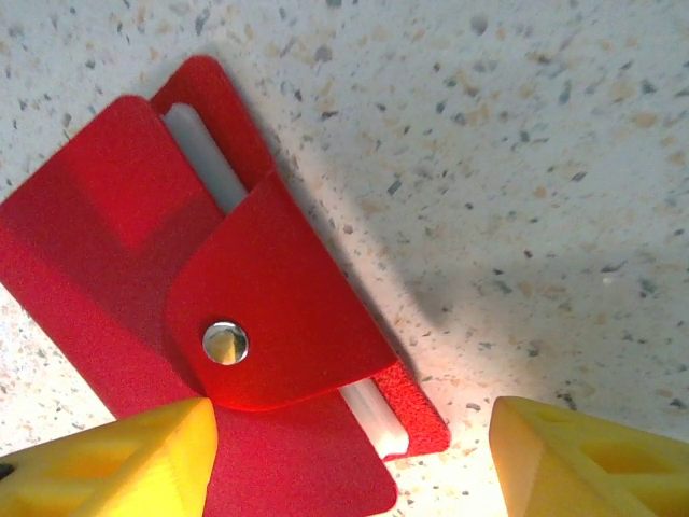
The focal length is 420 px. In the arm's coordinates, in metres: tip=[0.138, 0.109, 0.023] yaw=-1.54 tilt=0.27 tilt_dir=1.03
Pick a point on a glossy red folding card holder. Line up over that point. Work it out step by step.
Glossy red folding card holder: pixel (140, 259)
Where the gripper would land: (356, 406)
Offset right in the picture ~ -0.050 m
Offset up in the picture ~ 0.034 m
Picture right, in the arm's axes = (cos(yaw), sin(yaw)) = (cos(-1.54), sin(-1.54)) = (0.031, -1.000)
Picture up, in the arm's axes = (-sin(yaw), cos(yaw)) = (1.000, 0.031)
Move = offset right * picture right + offset up * picture up = -0.050 * (0.031, -1.000) + 0.034 * (1.000, 0.031) = (0.032, 0.051) m
New position = tip + move = (0.138, 0.109) + (0.032, 0.051) = (0.170, 0.160) m
Length of the move = sqrt(0.032**2 + 0.051**2) = 0.060 m
Lined up to begin with (within 0.02 m)? 0.060 >= 0.02, so no
